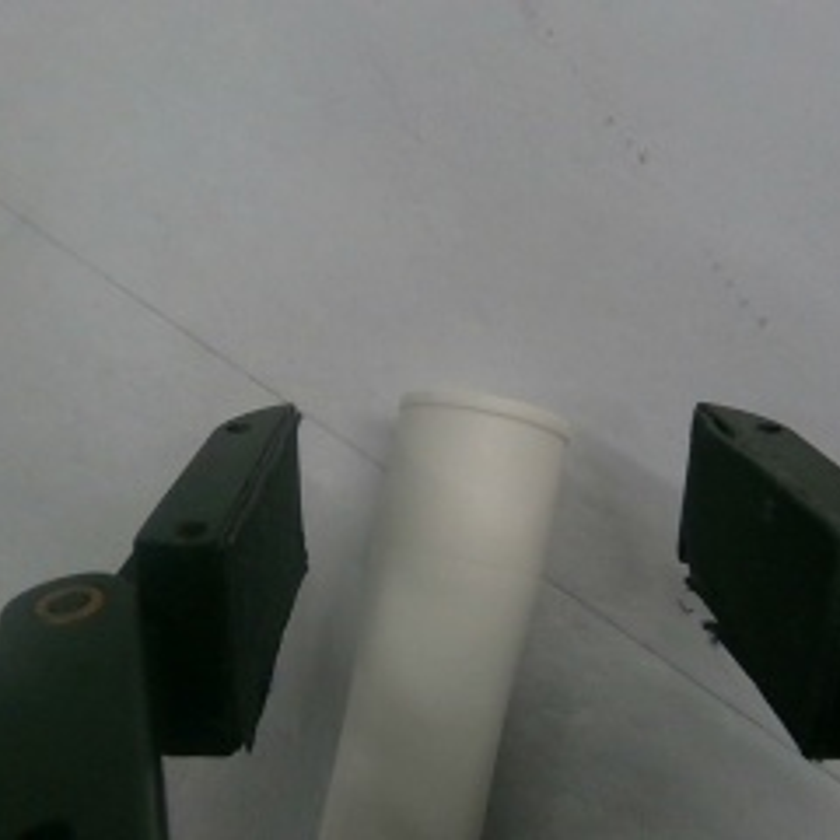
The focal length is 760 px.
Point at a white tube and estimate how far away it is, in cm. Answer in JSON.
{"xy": [474, 446], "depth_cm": 9.8}
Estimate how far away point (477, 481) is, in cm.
9.8
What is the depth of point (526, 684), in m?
0.114
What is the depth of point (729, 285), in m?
0.127
